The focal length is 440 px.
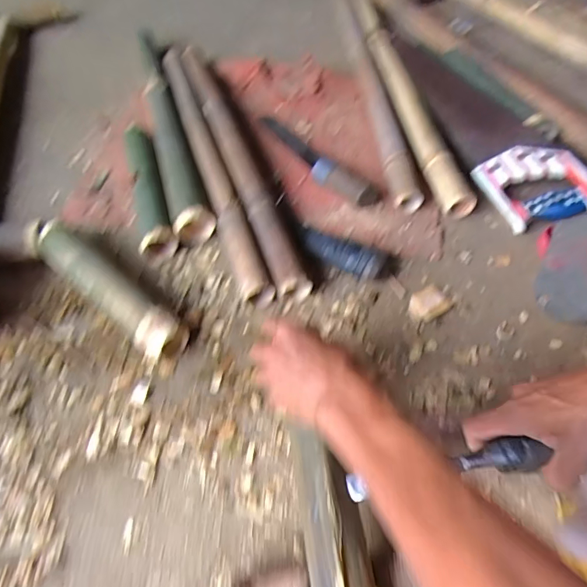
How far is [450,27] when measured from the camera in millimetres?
866

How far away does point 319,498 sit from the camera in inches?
14.18

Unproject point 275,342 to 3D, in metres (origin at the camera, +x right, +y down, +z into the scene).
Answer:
(-0.015, 0.040, 0.361)

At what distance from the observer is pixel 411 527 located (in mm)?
210

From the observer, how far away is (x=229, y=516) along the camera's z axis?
1.414 ft

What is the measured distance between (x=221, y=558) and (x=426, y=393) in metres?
0.264

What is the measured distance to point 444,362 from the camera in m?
0.512

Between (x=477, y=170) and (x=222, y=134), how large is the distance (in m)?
0.389

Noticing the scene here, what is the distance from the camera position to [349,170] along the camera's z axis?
684 millimetres

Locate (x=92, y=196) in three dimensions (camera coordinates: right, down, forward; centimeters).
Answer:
(-32.0, -15.4, 69.0)

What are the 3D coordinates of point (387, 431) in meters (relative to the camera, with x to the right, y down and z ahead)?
(0.054, 0.080, 0.258)

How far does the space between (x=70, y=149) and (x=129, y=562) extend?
71.6 centimetres

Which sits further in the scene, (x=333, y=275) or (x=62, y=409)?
(x=333, y=275)

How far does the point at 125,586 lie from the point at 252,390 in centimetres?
21.6

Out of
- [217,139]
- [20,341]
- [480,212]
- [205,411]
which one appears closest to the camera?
[205,411]

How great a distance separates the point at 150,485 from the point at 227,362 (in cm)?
15.1

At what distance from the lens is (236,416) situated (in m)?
0.488

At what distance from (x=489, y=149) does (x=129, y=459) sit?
0.627 metres

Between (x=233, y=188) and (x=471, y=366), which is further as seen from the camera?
(x=233, y=188)

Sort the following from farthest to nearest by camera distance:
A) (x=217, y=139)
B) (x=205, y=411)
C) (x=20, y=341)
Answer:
(x=217, y=139), (x=20, y=341), (x=205, y=411)

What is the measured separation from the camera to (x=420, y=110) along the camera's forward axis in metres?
0.686

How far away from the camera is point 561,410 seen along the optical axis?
1.035 ft

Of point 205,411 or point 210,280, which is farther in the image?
point 210,280
